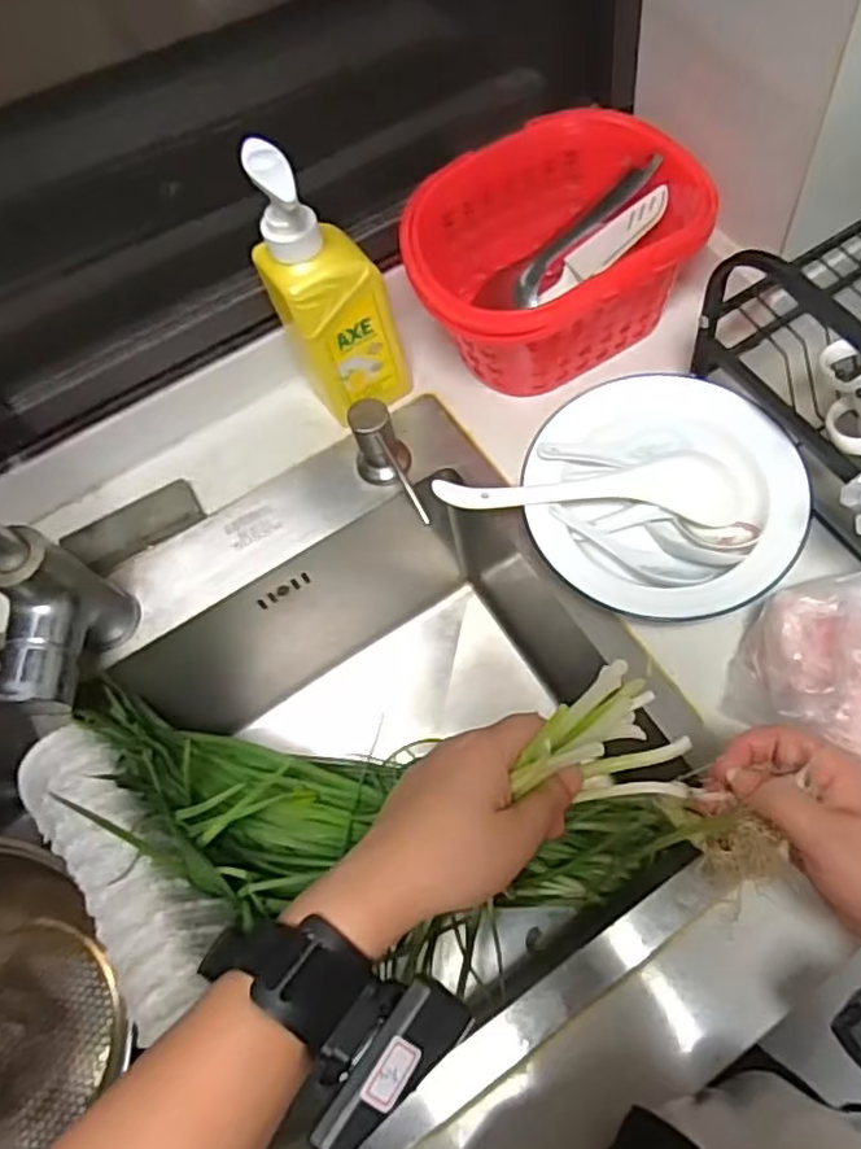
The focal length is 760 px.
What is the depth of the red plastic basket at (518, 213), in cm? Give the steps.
Edges: (434, 321), (704, 167)
Actual span ≈ 24.3 cm
Apparent span = √((704 − 434)² + (321 − 167)²) = 311 px
Distance = focal length × actual span / apparent span = 760 × 24.3 / 311 = 59.4 cm
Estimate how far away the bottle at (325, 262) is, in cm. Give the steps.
Edges: (258, 137), (385, 405)
Actual span ≈ 20.6 cm
Apparent span = √((385 − 258)² + (405 − 137)²) = 297 px
Distance = focal length × actual span / apparent span = 760 × 20.6 / 297 = 52.7 cm
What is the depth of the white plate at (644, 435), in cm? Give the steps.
Edges: (520, 482), (810, 482)
Actual span ≈ 21.0 cm
Apparent span = 810 − 520 = 290 px
Distance = focal length × actual span / apparent span = 760 × 21.0 / 290 = 55.0 cm
